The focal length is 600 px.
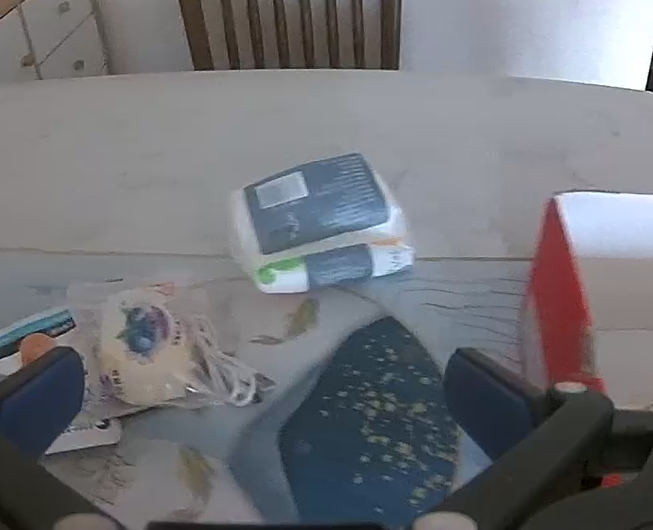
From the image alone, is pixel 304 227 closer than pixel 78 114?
Yes

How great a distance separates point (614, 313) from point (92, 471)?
33.6 centimetres

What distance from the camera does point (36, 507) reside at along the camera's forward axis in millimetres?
58

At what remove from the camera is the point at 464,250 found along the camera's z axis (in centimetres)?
44.8

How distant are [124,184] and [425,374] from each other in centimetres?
32.0

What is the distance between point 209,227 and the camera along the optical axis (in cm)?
47.8

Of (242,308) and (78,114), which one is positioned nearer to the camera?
(242,308)

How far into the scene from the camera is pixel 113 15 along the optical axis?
4.137ft

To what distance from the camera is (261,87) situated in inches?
25.31

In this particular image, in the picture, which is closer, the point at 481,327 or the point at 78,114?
the point at 481,327

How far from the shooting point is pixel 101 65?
1.297 metres

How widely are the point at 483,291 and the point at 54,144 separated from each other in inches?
17.82

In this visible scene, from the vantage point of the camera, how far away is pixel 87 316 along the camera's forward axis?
41.3 cm

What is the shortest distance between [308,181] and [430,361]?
148 mm

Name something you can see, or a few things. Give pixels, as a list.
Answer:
- loose white cord (228,374)

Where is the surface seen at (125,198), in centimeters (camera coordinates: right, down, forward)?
(-17.6, -5.7, 51.2)

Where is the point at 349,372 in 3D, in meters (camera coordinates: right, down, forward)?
(0.014, 0.067, 0.375)

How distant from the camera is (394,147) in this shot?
1.801 ft
